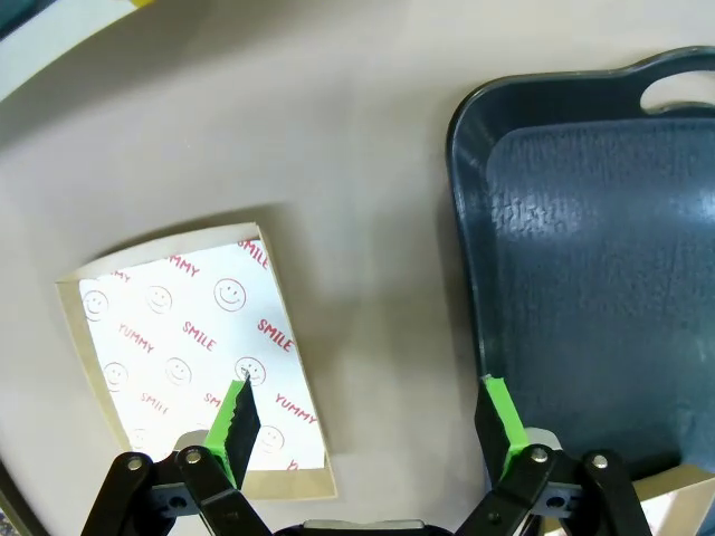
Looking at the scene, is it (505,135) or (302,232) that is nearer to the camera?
(505,135)

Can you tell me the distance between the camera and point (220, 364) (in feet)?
0.698

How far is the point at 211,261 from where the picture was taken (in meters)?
0.198

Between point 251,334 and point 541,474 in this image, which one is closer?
point 541,474

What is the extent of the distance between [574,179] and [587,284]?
0.166ft

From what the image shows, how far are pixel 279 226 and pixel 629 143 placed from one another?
0.574ft

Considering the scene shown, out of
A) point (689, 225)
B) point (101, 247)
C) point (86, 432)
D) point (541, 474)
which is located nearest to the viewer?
point (541, 474)

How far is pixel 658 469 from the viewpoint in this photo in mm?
196

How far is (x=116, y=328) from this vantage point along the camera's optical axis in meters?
0.209

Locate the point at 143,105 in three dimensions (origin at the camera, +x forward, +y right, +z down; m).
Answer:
(0.182, -0.115, -0.092)

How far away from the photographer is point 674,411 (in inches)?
7.30

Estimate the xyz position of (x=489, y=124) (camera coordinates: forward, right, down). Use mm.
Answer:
(153, 54, -63)

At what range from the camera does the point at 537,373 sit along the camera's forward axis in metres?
0.188

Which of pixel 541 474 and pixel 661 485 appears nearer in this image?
pixel 541 474

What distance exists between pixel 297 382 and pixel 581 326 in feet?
0.489

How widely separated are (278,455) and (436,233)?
0.513 ft

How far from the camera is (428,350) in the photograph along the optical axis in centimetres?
19.7

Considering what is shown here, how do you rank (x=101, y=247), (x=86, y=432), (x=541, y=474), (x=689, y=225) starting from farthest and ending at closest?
1. (x=86, y=432)
2. (x=101, y=247)
3. (x=689, y=225)
4. (x=541, y=474)

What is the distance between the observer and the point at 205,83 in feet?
0.579

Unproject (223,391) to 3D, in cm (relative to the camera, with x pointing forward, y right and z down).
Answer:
(21.7, -7.7, 6.5)

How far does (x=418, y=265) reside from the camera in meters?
0.187

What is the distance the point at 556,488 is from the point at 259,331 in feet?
0.528

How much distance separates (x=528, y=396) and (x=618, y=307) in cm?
6.5
